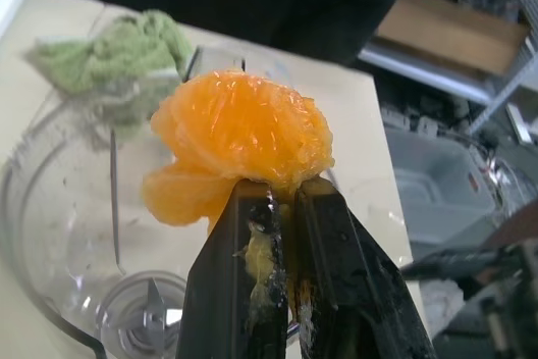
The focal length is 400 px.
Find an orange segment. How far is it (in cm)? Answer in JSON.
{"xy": [238, 145], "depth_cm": 8.9}
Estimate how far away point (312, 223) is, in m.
0.072
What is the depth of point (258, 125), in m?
0.091
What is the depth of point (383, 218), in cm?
41.4
